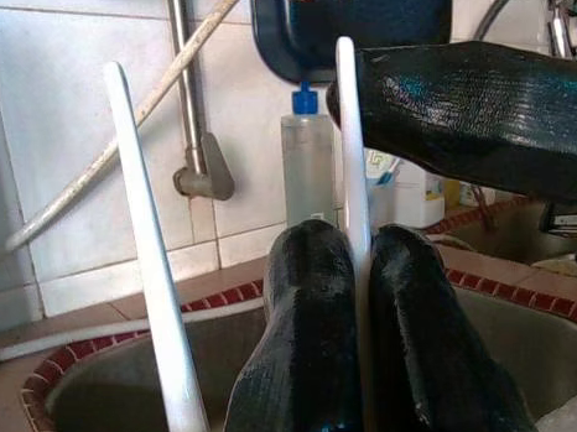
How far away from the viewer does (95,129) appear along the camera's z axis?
48.9 centimetres

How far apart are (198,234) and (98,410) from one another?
22.0 cm

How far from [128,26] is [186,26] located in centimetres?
5.5

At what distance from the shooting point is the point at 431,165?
10.8 cm

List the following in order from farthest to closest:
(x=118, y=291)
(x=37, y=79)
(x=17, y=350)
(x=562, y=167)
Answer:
(x=118, y=291) → (x=37, y=79) → (x=17, y=350) → (x=562, y=167)

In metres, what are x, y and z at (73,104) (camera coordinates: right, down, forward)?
(-0.198, -0.102, 0.476)

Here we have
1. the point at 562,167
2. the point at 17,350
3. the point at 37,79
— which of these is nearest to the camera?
the point at 562,167

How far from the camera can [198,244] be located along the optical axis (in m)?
0.573

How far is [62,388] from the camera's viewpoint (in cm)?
38.3

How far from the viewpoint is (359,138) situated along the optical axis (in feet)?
0.354

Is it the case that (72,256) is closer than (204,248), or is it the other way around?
(72,256)

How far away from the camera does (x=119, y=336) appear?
44.1 centimetres

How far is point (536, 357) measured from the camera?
18.84 inches

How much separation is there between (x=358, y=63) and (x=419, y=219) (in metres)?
0.610

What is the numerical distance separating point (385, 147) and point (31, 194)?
43.0 cm

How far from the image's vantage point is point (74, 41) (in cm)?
47.3

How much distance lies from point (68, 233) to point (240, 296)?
17.6 cm

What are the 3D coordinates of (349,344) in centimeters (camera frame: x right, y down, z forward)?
(0.8, 1.7, 6.4)

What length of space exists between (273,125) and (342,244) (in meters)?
0.540

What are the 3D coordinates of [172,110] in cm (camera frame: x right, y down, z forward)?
(-12.1, -10.9, 53.4)

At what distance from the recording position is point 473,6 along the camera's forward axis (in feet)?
2.662

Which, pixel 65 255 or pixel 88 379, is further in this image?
pixel 65 255

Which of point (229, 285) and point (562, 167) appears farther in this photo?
point (229, 285)
